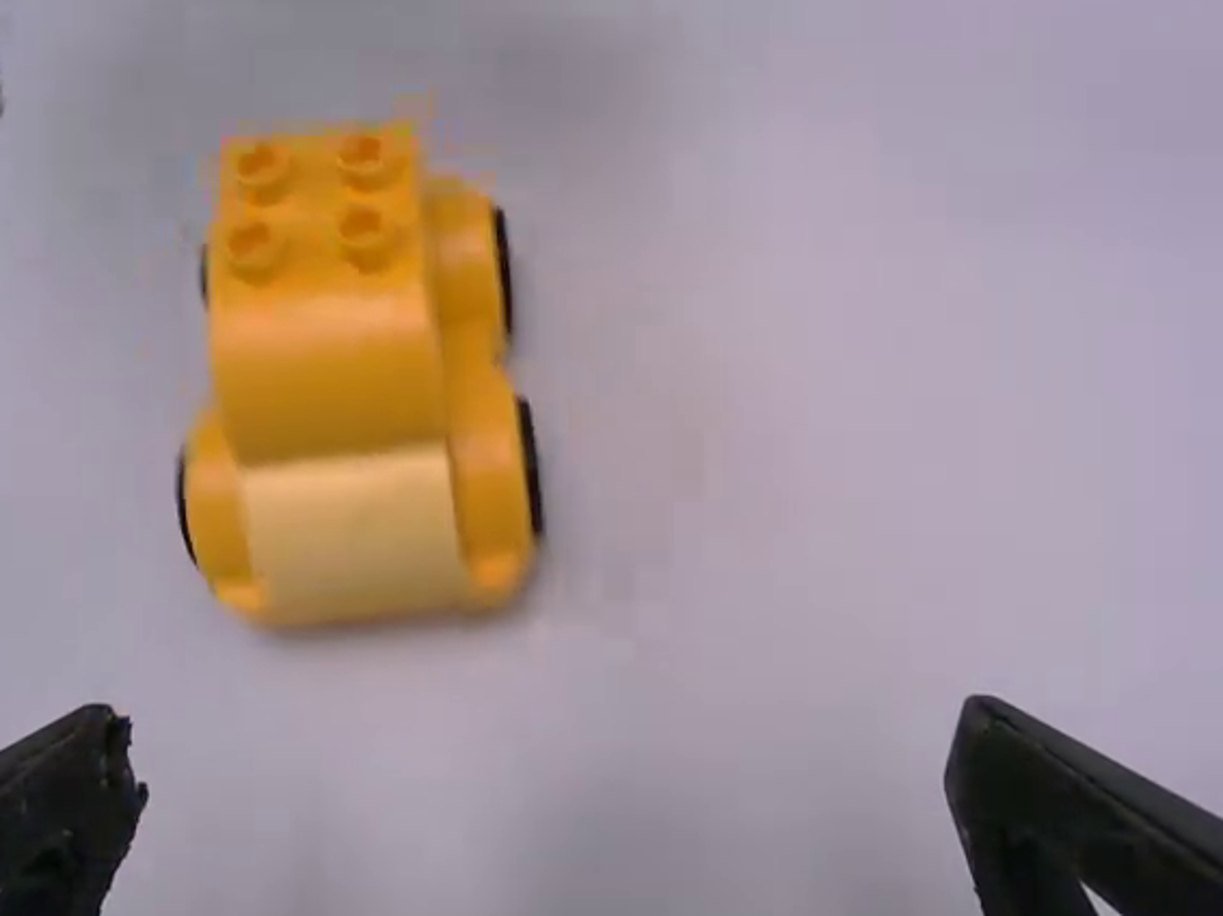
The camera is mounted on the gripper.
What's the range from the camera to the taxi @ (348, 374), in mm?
126 millimeters
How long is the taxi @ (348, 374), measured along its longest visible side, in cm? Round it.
9 centimeters
